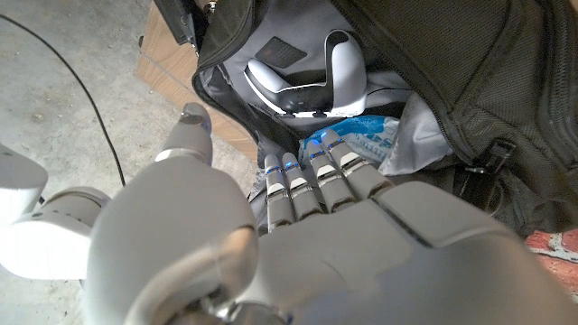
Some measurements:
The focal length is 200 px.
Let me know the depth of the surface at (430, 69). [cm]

13.3 cm

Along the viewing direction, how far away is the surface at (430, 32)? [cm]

12.6 cm

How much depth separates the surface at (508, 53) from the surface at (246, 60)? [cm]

11.9 cm

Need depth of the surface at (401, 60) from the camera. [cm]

13.3 cm

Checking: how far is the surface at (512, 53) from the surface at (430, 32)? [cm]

5.5 cm

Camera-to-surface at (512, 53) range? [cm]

12.8 cm

